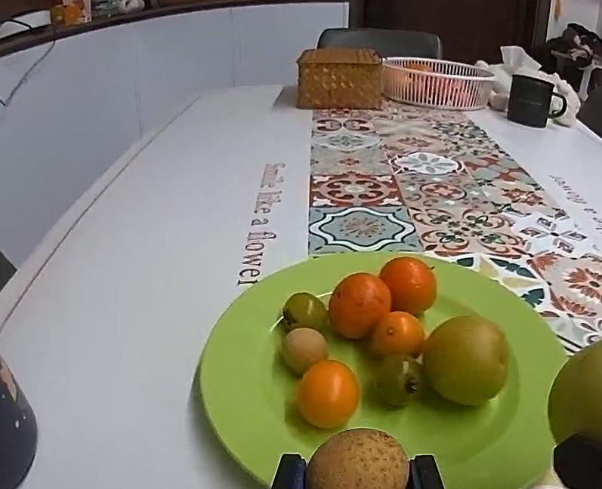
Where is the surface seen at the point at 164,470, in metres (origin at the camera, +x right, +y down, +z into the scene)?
(-0.076, 0.115, 0.218)

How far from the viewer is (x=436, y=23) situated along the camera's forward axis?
2139 mm

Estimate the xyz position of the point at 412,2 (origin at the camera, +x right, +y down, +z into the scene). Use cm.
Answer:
(50.6, -126.2, 209.6)

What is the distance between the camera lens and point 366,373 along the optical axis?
0.27m

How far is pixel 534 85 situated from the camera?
79.6 centimetres

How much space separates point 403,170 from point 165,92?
63.14 inches

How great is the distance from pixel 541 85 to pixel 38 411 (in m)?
0.93

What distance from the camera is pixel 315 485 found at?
9.8cm

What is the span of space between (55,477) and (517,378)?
27.9 centimetres

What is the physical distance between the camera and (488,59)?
220.5cm

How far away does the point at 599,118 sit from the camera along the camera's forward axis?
850 mm

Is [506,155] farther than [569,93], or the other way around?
[569,93]

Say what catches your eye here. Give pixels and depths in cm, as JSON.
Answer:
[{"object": "woven box", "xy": [340, 78], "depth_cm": 83.6}, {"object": "long white bench", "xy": [121, 262], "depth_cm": 41.0}, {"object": "green plate", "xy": [529, 322], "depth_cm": 28.0}, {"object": "pink basket", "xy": [439, 82], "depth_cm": 84.9}, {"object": "large yellow-green fruit", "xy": [466, 360], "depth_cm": 21.9}, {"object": "black mug", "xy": [532, 99], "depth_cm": 80.3}]

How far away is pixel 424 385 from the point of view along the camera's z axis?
25.2 centimetres

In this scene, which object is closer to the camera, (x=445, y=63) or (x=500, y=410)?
(x=500, y=410)

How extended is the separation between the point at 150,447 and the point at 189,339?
0.09 meters

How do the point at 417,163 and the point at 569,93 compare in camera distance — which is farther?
the point at 569,93

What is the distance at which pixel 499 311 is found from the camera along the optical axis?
0.968ft
